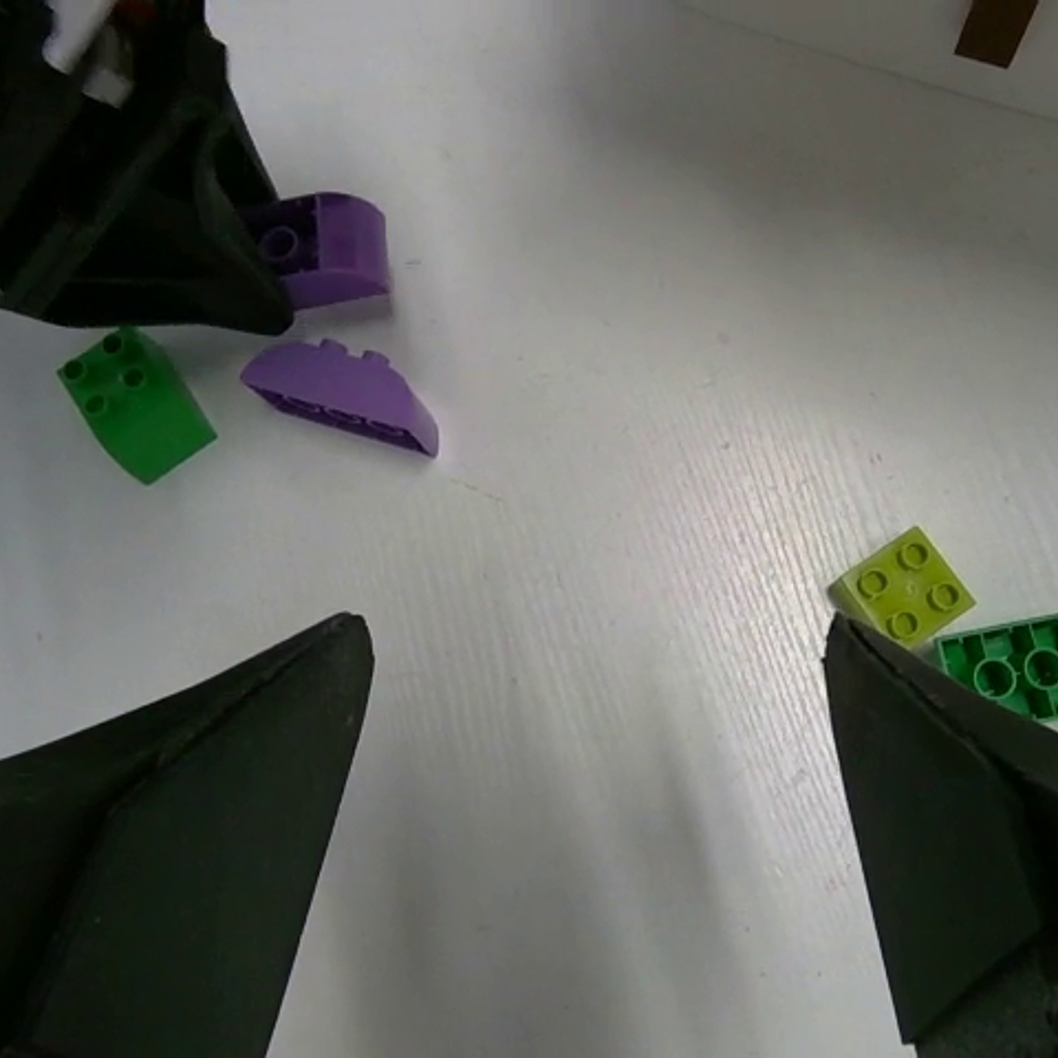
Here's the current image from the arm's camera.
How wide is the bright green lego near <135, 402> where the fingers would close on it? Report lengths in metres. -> around 0.03m
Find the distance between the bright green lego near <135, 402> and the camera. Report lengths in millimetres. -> around 303mm
